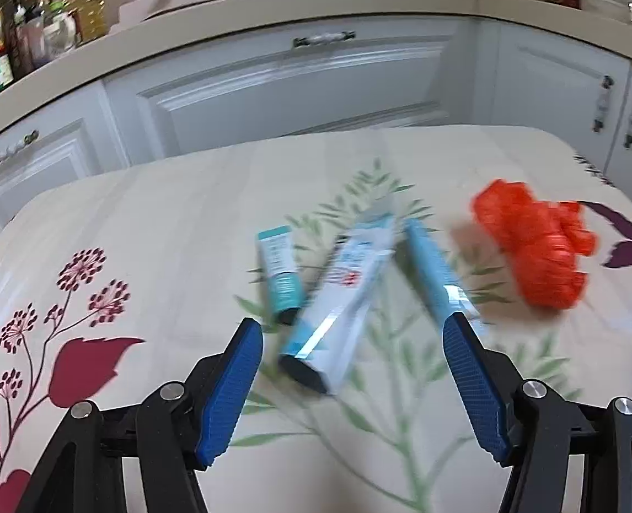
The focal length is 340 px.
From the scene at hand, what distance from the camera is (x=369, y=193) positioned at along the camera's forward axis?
265mm

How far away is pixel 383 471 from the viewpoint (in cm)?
12.0

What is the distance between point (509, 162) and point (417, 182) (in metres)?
0.107

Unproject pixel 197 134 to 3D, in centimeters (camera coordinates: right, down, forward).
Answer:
(-21.6, -21.3, 55.0)

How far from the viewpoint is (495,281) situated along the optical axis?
0.183 metres

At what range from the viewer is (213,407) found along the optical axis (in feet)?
0.250

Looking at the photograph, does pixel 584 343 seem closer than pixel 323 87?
Yes

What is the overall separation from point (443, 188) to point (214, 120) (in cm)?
44.4

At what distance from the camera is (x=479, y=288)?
0.182 meters

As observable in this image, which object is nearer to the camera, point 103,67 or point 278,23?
point 103,67

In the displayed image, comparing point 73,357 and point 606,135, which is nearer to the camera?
point 73,357

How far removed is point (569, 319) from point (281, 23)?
580 mm

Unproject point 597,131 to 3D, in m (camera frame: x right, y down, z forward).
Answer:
(0.533, -0.235, 0.446)

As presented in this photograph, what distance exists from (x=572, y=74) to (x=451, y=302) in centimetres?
63.3

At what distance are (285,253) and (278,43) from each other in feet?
1.522

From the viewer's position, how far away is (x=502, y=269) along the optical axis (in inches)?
7.47

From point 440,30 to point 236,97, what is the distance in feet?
1.526

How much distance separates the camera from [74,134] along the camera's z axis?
435 millimetres

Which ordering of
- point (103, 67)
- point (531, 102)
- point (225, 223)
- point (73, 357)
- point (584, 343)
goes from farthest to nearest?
point (531, 102) → point (103, 67) → point (225, 223) → point (73, 357) → point (584, 343)

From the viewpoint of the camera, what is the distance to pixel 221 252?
0.236 meters

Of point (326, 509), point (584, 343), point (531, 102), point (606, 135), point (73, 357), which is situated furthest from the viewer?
point (531, 102)

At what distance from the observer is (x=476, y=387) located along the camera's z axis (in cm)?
8.2

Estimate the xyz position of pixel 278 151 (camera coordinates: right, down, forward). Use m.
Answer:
(-0.041, -0.110, 0.343)
